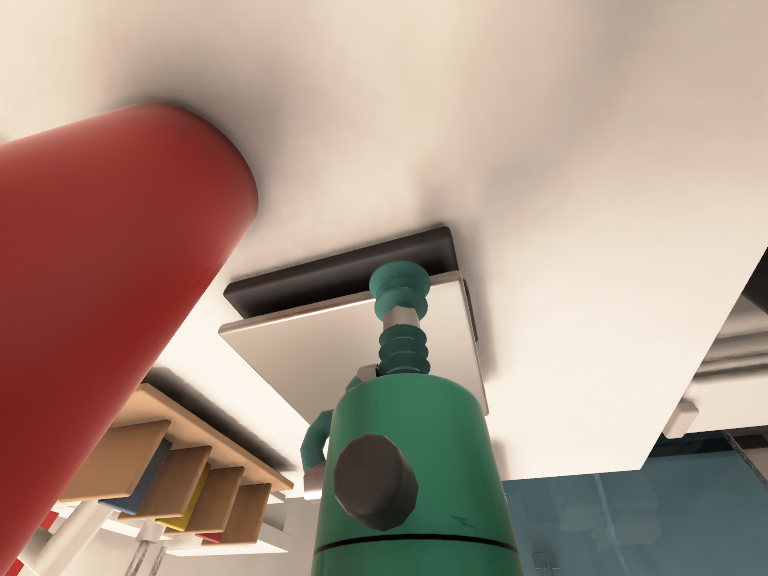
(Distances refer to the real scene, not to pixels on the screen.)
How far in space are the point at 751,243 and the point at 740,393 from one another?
1164mm

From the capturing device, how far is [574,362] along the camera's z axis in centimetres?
23.9

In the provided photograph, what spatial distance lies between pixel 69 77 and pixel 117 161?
0.247 feet

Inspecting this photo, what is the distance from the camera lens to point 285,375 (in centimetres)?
19.9

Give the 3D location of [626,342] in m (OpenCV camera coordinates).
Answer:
(0.176, 0.040, 0.222)

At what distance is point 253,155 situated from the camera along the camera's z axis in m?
0.142

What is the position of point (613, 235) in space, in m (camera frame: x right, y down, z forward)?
(0.124, -0.028, 0.165)

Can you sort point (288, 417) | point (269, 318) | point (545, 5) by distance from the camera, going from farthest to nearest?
point (288, 417)
point (269, 318)
point (545, 5)

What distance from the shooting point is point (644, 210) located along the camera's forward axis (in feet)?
0.511

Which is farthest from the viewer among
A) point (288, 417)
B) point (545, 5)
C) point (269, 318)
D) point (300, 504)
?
point (300, 504)

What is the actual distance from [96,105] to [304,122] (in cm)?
8.8

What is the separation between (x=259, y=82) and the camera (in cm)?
12.4

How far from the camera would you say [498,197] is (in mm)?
153

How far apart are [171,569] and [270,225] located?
149.5 centimetres

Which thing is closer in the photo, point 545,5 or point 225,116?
point 545,5

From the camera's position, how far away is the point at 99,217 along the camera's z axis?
0.257 ft

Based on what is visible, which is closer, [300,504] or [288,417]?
[288,417]

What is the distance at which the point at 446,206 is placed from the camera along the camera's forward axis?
0.514 feet

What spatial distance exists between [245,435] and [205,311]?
195 millimetres

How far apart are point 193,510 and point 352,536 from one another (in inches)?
14.69

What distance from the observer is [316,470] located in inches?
2.99

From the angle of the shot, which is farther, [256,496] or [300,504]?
[300,504]

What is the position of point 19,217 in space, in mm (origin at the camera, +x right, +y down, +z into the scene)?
(-79, -15, 66)
